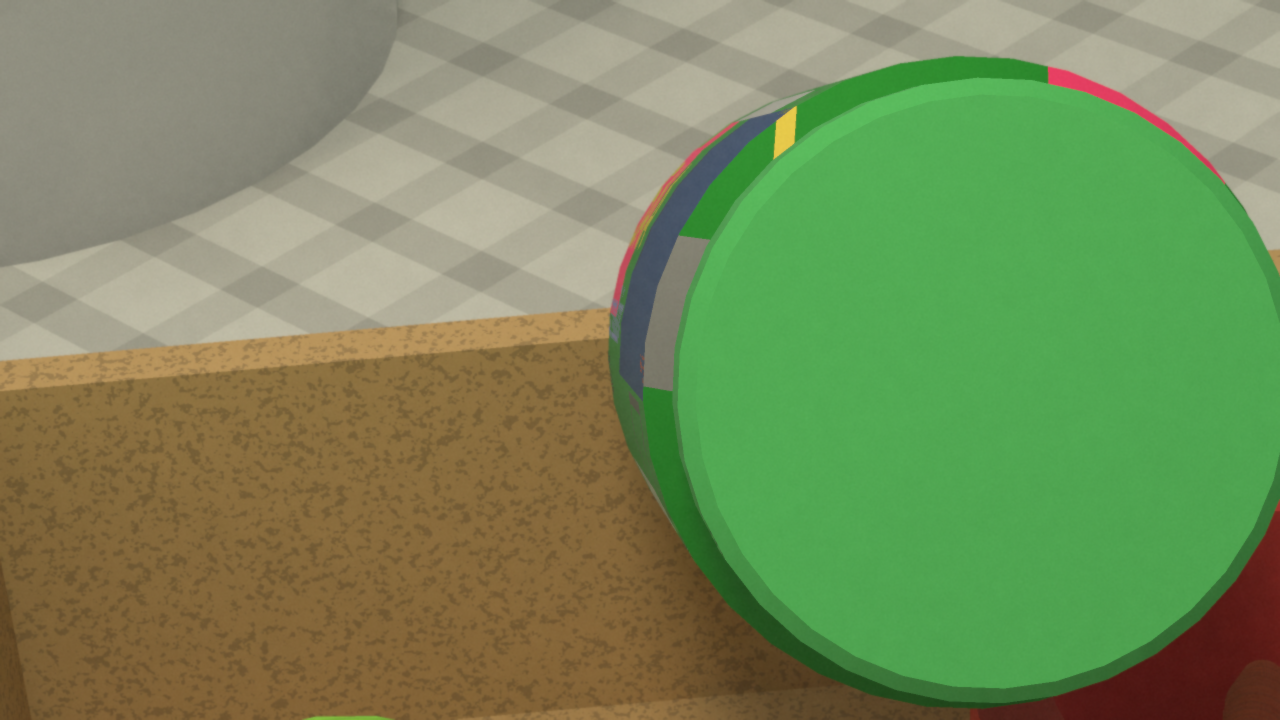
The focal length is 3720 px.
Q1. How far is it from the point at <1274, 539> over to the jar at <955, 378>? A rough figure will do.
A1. It's about 155 mm.

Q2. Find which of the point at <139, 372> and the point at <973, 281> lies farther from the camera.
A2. I think the point at <139, 372>.

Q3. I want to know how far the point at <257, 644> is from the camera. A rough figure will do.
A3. About 604 mm from the camera.

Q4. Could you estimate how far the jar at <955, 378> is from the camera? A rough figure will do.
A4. Close to 431 mm.

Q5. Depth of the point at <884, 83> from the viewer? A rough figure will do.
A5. The camera is 447 mm from the point at <884, 83>.

